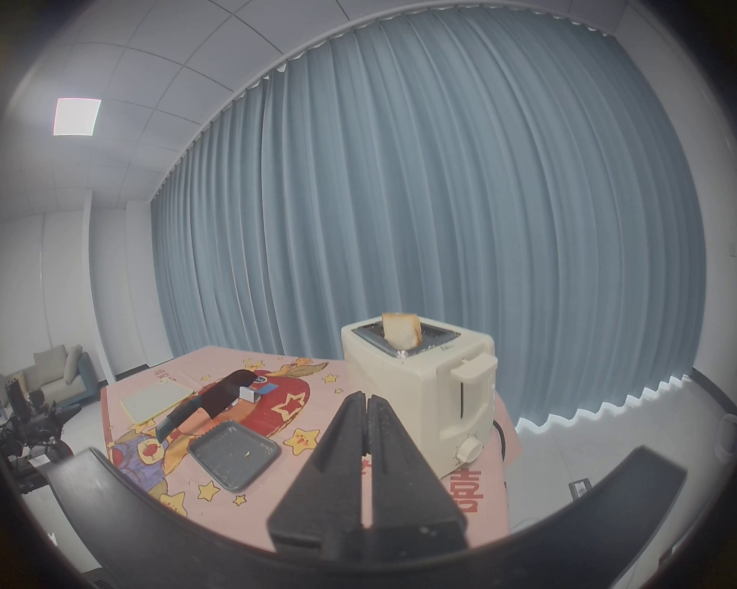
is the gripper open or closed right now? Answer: the gripper looks closed, with its tips nearly touching.
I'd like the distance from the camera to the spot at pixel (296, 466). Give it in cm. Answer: 21.7
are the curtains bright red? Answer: no, they're blue-grey.
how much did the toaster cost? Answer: can't tell from the photo.
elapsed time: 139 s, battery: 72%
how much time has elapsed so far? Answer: 139 s have elapsed so far.
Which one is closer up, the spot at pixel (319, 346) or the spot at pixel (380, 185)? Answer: spot at pixel (380, 185)
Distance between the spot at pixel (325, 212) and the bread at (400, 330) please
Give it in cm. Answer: 98.7
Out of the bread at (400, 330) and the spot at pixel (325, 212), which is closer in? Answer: bread at (400, 330)
